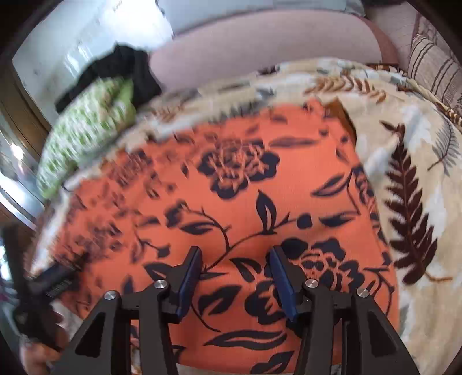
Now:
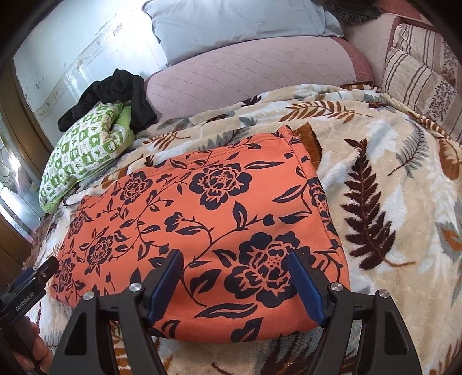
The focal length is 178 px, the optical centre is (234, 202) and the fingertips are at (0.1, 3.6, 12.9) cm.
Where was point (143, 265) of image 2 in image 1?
[135, 271]
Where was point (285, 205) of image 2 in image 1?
[326, 201]
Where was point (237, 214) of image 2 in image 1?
[263, 209]
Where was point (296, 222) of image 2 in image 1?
[340, 226]
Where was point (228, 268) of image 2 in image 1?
[250, 284]
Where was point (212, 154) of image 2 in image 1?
[225, 127]
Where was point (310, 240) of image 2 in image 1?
[359, 252]
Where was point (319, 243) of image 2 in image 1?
[369, 256]
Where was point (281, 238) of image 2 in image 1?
[320, 246]
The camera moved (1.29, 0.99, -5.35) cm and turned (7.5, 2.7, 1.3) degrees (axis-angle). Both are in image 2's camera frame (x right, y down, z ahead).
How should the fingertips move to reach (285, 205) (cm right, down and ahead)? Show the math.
Match in image 1: (326, 201)
Lens distortion: too large to triangulate
Depth by eye ≈ 18.2 cm
Right of the camera = (x − centre x) × depth / focal length = (285 − 234) × 18.2 / 178 = 5.2 cm
Down from the camera = (y − centre y) × depth / focal length = (205 − 202) × 18.2 / 178 = 0.3 cm
From the fingertips = (right, down, depth) − fingertips = (5.2, 0.3, 18.2) − (0.1, 3.6, 12.9) = (5.1, -3.3, 5.3) cm
If I closed now, would that point be between the fingertips? no
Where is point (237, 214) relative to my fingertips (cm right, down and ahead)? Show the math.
Match in image 1: (263, 209)
Lens distortion: small
With the camera's turn undone = (263, 209) rotated by (-7.5, -2.7, -1.3) degrees = (255, 232)
Disparity in x = 255 − 237 = 18 px
Pixels from centre = 255 − 234 = 21 px
Depth = (focal length × move right − pixels from centre × move ahead) / disparity = (178 × 1.29 − 21 × (-5.35)) / 18 = (229.62 − (-112.35)) / 18 = 341.97 / 18 = 19.0 cm
Right of the camera = (x − centre x) × depth / focal length = (237 − 234) × 19.0 / 178 = 0.3 cm
Down from the camera = (y − centre y) × depth / focal length = (214 − 202) × 19.0 / 178 = 1.3 cm
From the fingertips = (right, down, depth) − fingertips = (0.3, 1.3, 19.0) − (0.1, 3.6, 12.9) = (0.2, -2.3, 6.1) cm
If I closed now, would that point be between the fingertips? no
